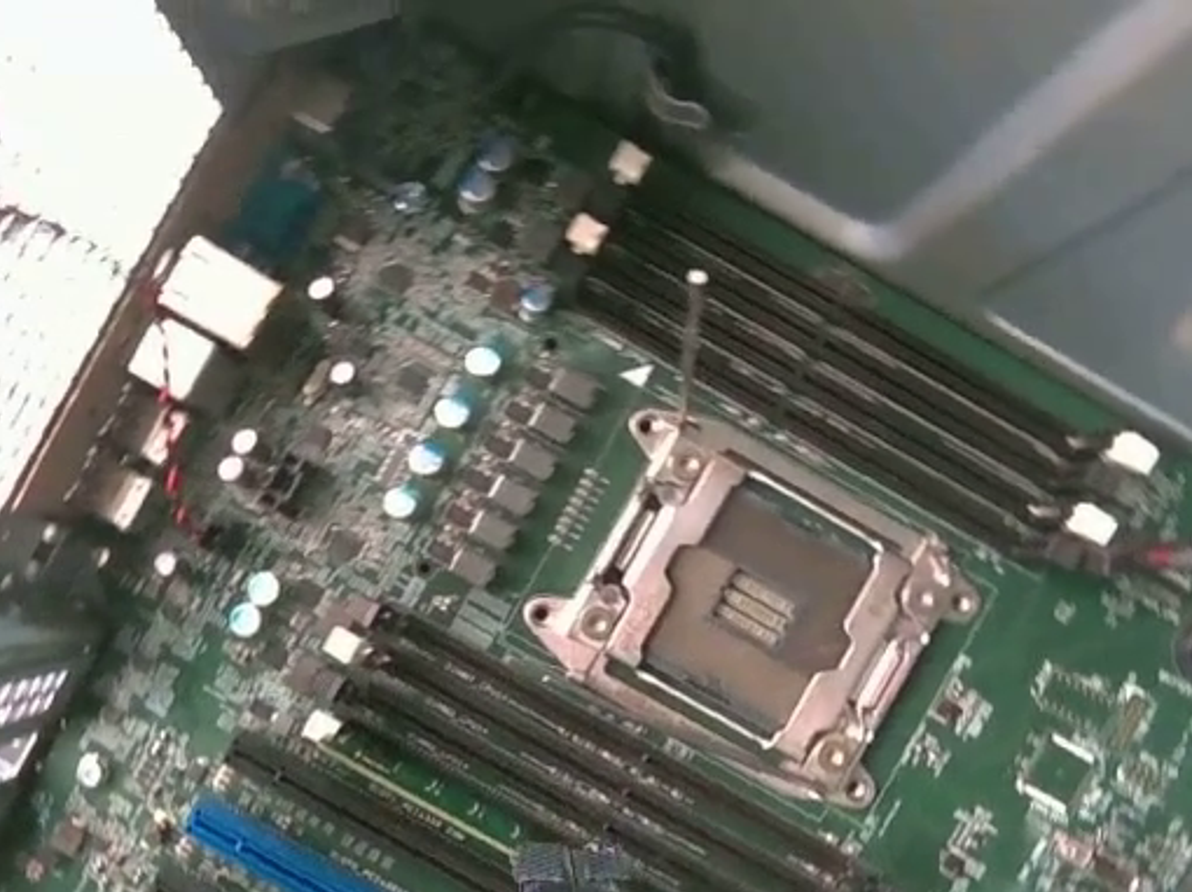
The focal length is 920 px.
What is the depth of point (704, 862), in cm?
23.7
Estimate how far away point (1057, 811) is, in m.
0.240
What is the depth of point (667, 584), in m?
0.233
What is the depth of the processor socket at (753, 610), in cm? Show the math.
Actual size ≈ 8.4 cm
Edge pixels: (613, 533), (898, 689)
Size in pixels = √((898 - 613)² + (689 - 533)²) = 325 px
Depth = focal length · actual size / size in pixels = 920 · 8.4 / 325 = 23.8 cm
